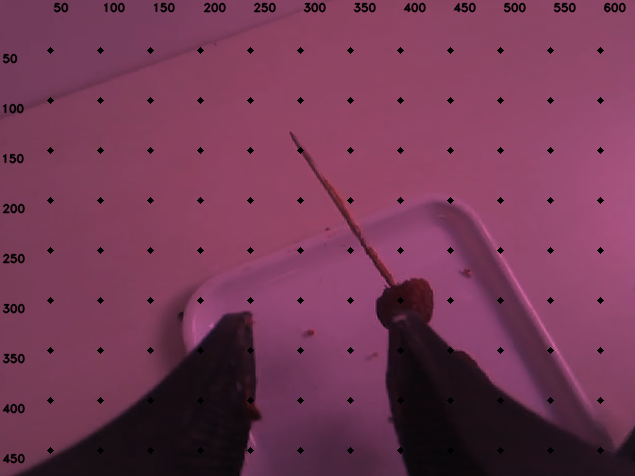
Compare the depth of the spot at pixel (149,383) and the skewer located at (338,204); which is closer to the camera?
The spot at pixel (149,383).

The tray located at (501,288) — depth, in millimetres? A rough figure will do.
321 millimeters.

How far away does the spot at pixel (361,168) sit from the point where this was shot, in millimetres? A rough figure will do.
342 millimeters.

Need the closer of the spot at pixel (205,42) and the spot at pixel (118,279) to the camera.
The spot at pixel (118,279).

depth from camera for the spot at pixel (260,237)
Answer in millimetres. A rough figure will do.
317 millimeters.

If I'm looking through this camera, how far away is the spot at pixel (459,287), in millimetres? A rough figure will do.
320 millimeters.

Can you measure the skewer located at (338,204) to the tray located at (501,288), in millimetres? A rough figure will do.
115 millimeters.

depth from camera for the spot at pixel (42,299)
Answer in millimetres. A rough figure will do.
290 millimeters.

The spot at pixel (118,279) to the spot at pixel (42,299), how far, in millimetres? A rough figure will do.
41 millimeters.

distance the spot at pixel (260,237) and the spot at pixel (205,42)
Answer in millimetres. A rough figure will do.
156 millimeters.

